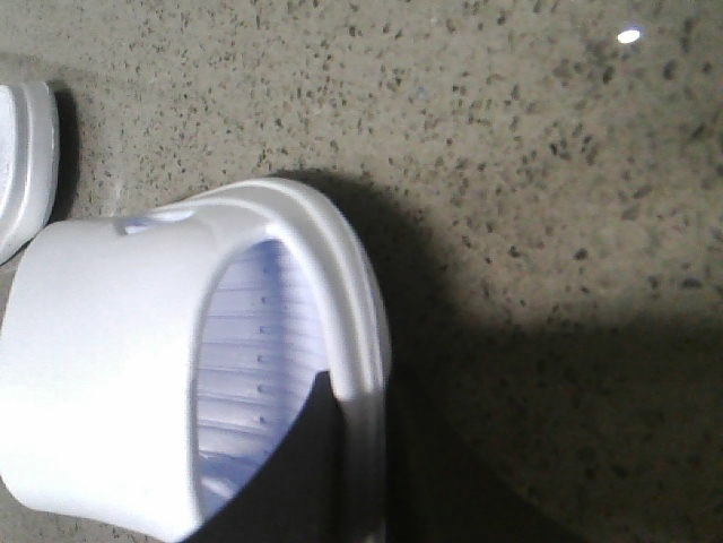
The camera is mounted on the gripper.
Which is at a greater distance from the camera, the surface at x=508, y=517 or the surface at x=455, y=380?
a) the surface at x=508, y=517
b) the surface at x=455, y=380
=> b) the surface at x=455, y=380
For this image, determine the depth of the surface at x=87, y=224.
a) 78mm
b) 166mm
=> b) 166mm
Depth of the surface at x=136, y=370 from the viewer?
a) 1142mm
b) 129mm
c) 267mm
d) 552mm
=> b) 129mm
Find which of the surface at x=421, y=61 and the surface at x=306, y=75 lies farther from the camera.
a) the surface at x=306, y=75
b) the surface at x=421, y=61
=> a) the surface at x=306, y=75
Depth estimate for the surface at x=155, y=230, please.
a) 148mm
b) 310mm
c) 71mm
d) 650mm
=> a) 148mm
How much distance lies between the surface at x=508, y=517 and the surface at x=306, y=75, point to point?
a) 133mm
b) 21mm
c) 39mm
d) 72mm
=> a) 133mm
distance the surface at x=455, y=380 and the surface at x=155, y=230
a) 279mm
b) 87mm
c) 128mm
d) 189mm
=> b) 87mm
